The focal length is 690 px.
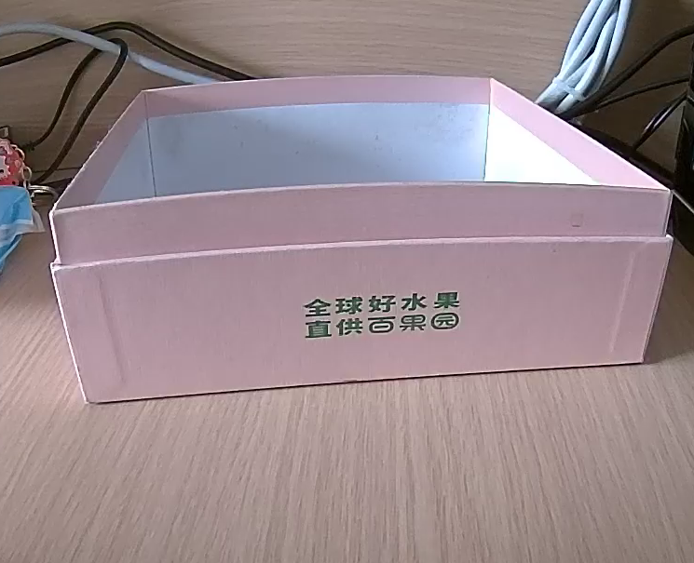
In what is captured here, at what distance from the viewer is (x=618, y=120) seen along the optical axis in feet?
1.341

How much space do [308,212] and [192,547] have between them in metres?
0.096

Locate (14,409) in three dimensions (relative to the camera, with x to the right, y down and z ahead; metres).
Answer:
(-0.116, 0.040, 0.219)

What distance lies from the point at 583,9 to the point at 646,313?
254mm

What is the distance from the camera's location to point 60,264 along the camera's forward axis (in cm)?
20.5

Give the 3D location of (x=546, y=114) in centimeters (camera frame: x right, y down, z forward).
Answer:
(9.0, -8.0, 30.8)

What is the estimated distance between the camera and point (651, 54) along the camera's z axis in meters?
0.387

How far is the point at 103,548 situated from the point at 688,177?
1.104 feet

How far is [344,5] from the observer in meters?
0.414

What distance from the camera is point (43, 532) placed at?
0.169 metres

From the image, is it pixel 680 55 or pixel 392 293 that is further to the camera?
pixel 680 55

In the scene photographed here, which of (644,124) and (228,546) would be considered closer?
(228,546)

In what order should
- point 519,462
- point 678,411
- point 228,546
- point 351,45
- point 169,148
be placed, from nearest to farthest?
point 228,546 → point 519,462 → point 678,411 → point 169,148 → point 351,45

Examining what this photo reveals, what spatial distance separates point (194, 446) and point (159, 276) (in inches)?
2.05

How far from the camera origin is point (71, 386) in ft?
0.758

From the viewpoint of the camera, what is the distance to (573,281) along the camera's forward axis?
8.65 inches

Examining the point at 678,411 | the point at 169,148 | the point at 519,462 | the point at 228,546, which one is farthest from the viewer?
the point at 169,148

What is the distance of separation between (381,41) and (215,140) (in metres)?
0.126

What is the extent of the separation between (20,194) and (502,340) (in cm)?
24.7

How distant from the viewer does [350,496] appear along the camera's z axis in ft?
0.602

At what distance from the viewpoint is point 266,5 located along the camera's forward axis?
416 mm

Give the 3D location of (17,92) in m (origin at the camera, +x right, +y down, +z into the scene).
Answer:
(-0.229, -0.144, 0.444)

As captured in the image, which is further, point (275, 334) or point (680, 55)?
point (680, 55)
